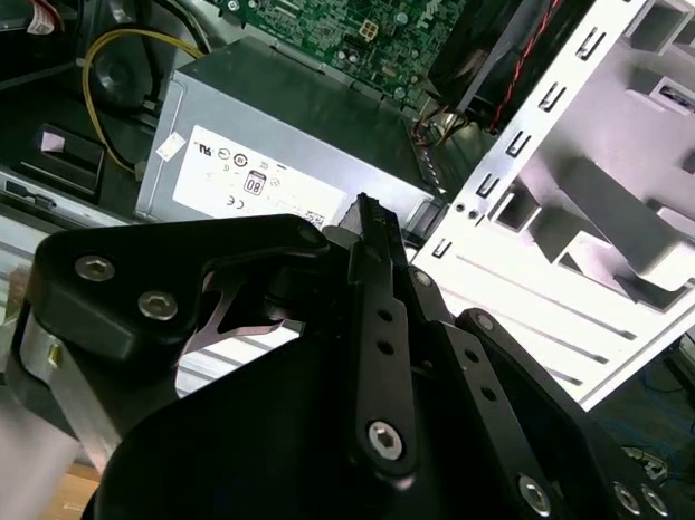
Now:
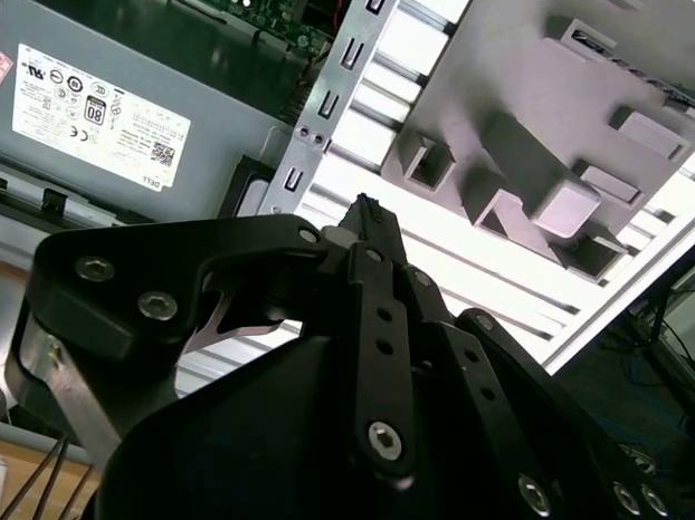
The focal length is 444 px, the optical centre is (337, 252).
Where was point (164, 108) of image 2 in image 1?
[322, 182]
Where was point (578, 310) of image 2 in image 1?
[635, 336]
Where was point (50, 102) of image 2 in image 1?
[214, 175]
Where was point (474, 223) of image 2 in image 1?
[552, 261]
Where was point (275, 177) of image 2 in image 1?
[425, 246]
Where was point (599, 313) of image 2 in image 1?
[656, 339]
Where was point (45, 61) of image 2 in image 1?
[216, 141]
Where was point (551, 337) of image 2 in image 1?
[606, 361]
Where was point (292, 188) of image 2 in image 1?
[438, 255]
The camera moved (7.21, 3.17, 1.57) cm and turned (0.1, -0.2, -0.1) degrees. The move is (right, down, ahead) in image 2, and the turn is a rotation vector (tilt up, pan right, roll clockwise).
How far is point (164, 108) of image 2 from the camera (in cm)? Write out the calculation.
Same point in image 1: (322, 182)
Lens distortion: small
With the camera's turn undone = (322, 182) rotated by (-0.1, 0.2, 0.1) degrees = (324, 183)
Parallax in x = 324 - 164 = 160 px
Pixels from centre = 324 - 337 = -13 px
Depth = (focal length · move right - pixels from centre · move ahead) / parallax = (444 · 7.21 - (-13) · 1.57) / 160 = (3201.24 - (-20.41)) / 160 = 3221.65 / 160 = 20.1 cm
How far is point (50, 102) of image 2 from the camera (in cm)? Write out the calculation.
Same point in image 1: (214, 175)
Lens distortion: small
With the camera's turn undone = (214, 175) rotated by (-0.1, 0.2, 0.1) degrees = (216, 176)
Parallax in x = 216 - 50 = 166 px
Pixels from centre = 216 - 337 = -121 px
Depth = (focal length · move right - pixels from centre · move ahead) / parallax = (444 · 7.21 - (-121) · 1.57) / 166 = (3201.24 - (-189.97)) / 166 = 3391.21 / 166 = 20.4 cm
